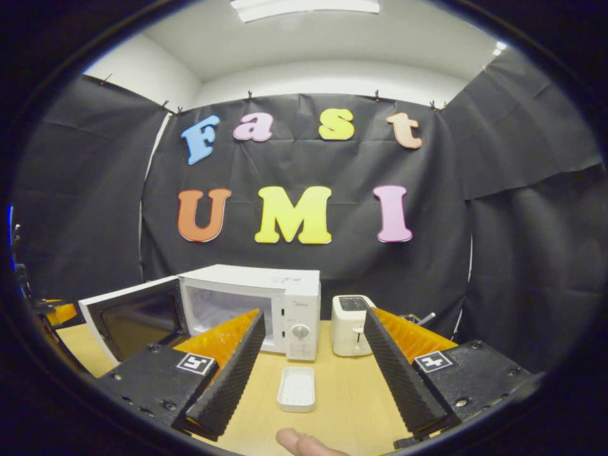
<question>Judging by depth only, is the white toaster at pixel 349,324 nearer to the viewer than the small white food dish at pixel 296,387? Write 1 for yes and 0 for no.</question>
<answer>0</answer>
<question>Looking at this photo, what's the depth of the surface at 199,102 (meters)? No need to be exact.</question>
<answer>It's about 1.14m away.</answer>
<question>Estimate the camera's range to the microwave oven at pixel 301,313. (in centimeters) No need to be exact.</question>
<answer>Roughly 44cm.</answer>
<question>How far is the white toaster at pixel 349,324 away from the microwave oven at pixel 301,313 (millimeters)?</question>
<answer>It comes to 144mm.</answer>
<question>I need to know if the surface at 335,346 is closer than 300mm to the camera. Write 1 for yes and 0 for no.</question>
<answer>0</answer>
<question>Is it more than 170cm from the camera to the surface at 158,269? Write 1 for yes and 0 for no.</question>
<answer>0</answer>
